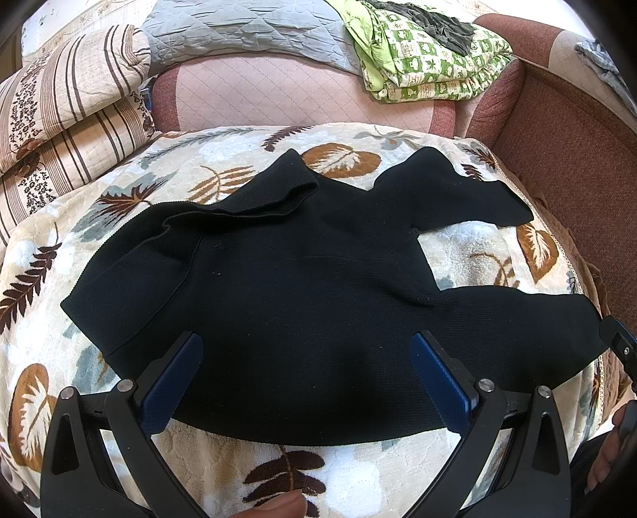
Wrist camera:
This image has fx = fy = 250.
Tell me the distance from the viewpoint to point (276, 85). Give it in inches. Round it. 17 in from the camera.
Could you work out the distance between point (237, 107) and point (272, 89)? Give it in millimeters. Close to 88 mm.
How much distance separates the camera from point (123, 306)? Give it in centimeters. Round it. 13 cm, roughly.
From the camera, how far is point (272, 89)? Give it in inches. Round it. Somewhere near 17 in.
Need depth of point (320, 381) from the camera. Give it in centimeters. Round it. Somewhere near 14 cm.
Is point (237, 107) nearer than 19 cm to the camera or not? no
